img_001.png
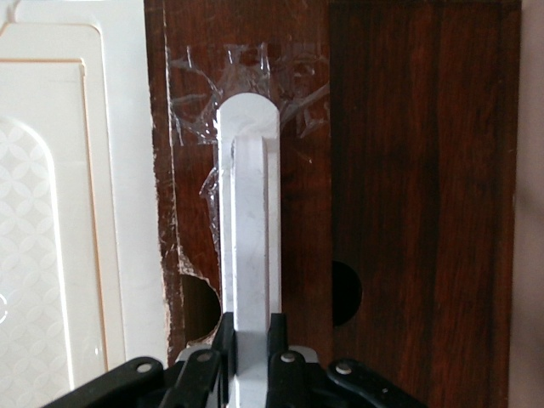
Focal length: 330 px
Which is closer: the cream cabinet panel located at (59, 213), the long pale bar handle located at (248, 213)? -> long pale bar handle
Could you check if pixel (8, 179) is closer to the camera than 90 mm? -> no
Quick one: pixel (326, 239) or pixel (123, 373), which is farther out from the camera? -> pixel (326, 239)
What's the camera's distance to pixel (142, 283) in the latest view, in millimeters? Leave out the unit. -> 200
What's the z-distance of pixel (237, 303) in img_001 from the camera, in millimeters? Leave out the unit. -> 135
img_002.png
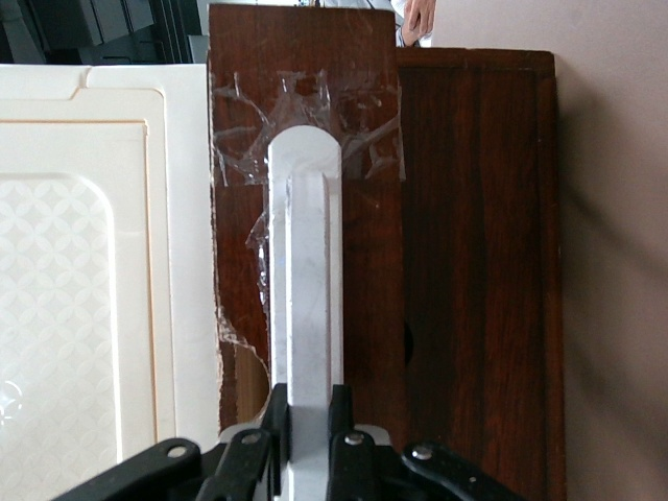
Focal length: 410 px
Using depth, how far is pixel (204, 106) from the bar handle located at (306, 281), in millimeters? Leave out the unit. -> 164
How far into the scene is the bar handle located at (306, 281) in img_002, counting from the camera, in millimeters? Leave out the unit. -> 132
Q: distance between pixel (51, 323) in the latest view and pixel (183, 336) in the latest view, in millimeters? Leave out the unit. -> 80
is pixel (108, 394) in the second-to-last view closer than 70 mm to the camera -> no
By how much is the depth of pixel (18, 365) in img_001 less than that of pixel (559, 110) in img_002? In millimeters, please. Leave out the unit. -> 40
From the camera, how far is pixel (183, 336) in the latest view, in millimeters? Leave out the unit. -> 245
